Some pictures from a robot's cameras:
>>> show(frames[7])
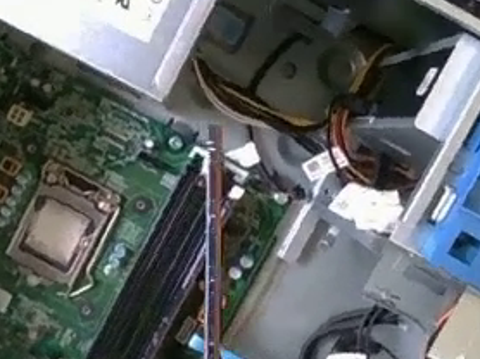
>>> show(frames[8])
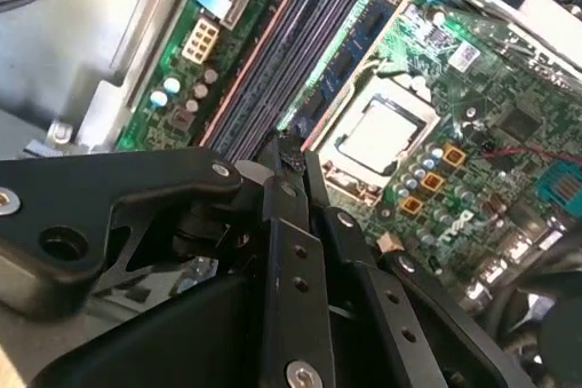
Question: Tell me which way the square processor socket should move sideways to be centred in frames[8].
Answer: left

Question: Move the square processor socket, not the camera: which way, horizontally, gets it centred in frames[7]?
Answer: right

